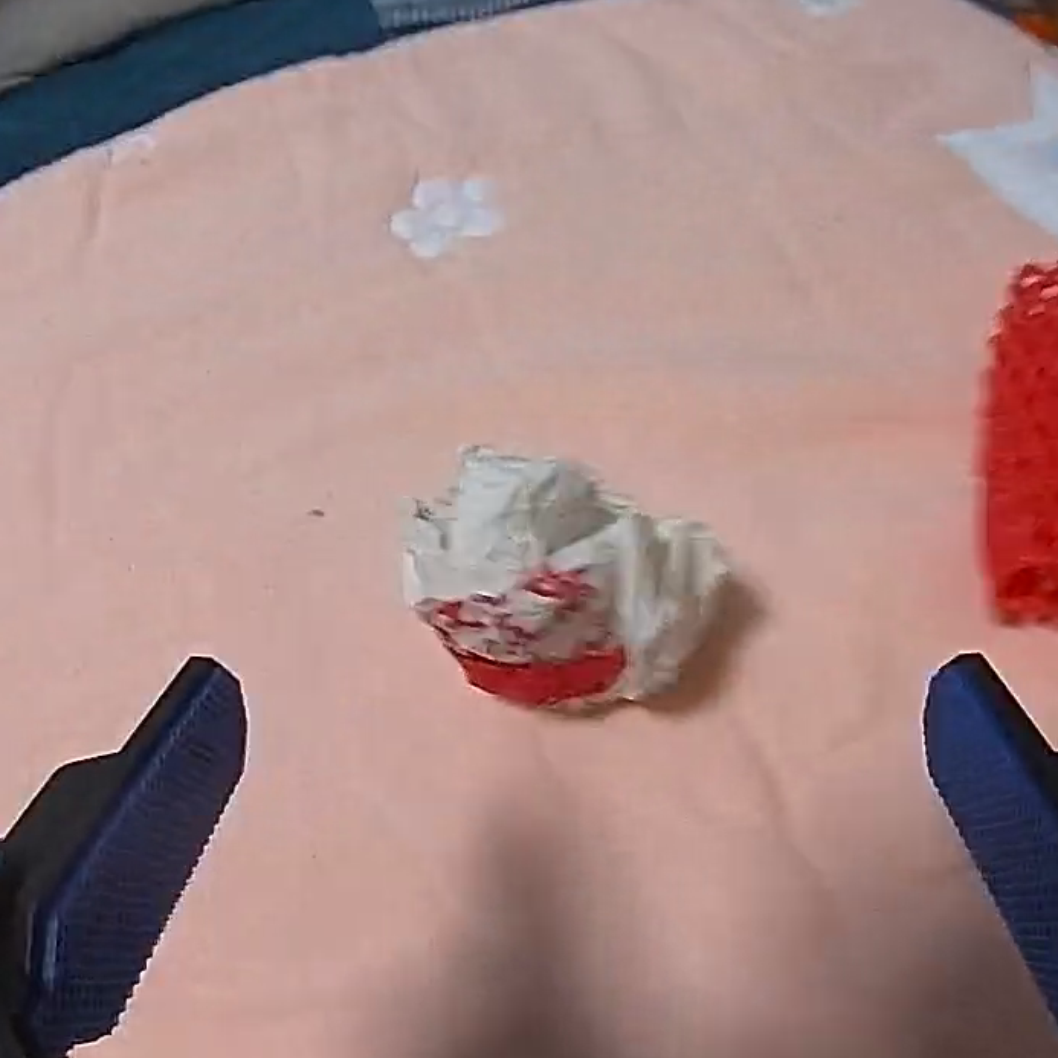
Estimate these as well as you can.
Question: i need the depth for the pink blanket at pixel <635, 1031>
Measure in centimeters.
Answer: 14.9 centimeters

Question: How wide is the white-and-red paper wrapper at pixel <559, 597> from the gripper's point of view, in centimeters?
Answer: 6.3 centimeters

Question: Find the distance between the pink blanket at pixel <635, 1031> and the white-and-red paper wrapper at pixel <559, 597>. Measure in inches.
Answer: 3.4 inches

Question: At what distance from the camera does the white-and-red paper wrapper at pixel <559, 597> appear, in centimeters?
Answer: 16.8 centimeters

